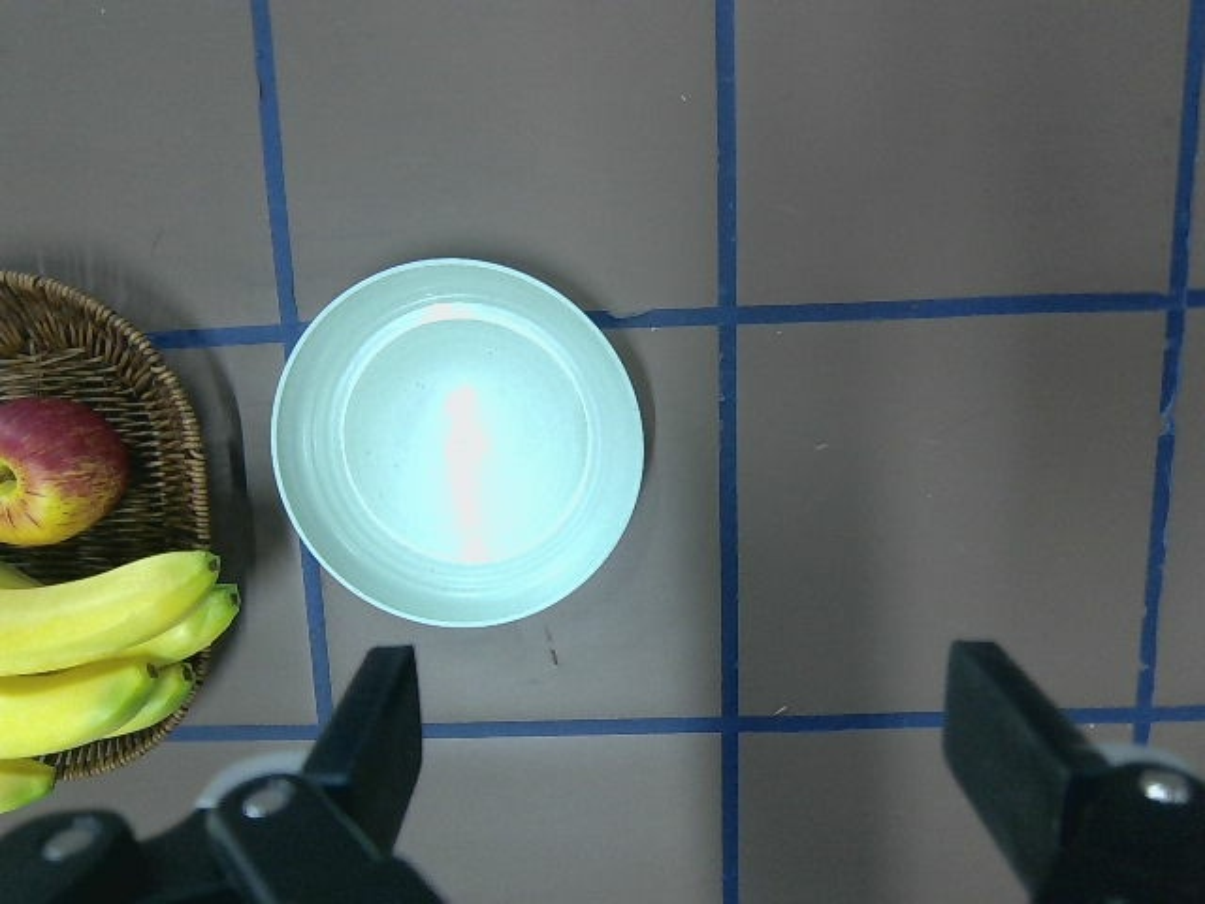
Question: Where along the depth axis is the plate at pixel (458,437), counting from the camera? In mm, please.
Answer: Looks like 483 mm.

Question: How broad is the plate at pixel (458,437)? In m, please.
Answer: It measures about 0.197 m.

